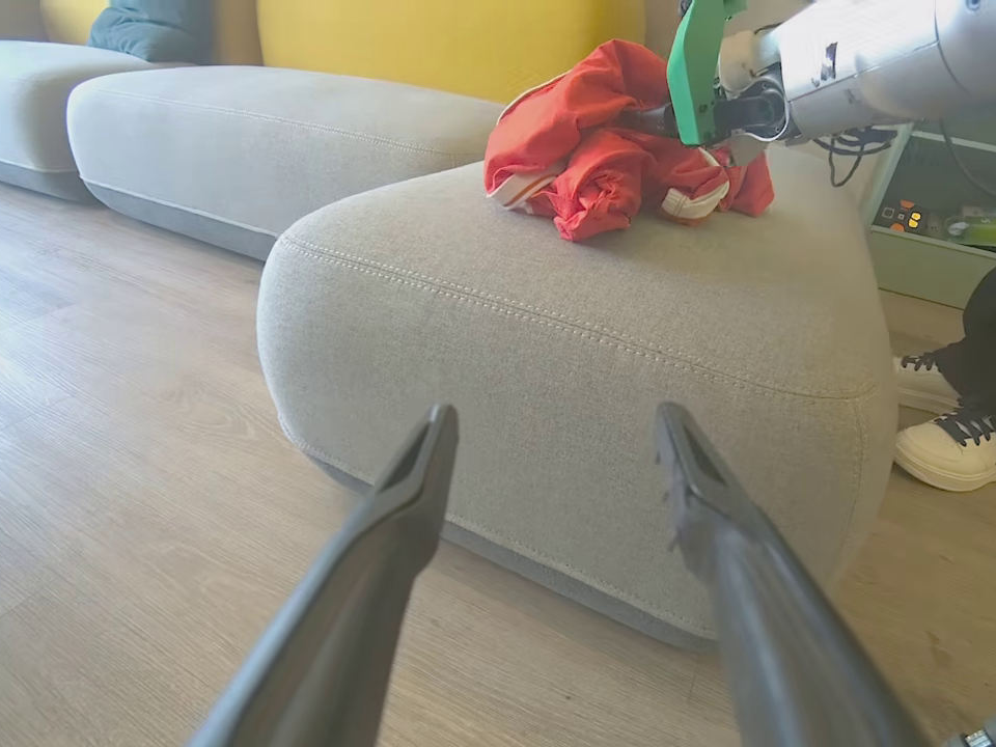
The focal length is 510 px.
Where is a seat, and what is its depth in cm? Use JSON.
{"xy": [574, 331], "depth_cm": 37.1}
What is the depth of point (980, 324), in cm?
80.6
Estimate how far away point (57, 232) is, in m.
1.185
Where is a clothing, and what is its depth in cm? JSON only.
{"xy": [616, 156], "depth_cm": 39.8}
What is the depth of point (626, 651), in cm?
51.6
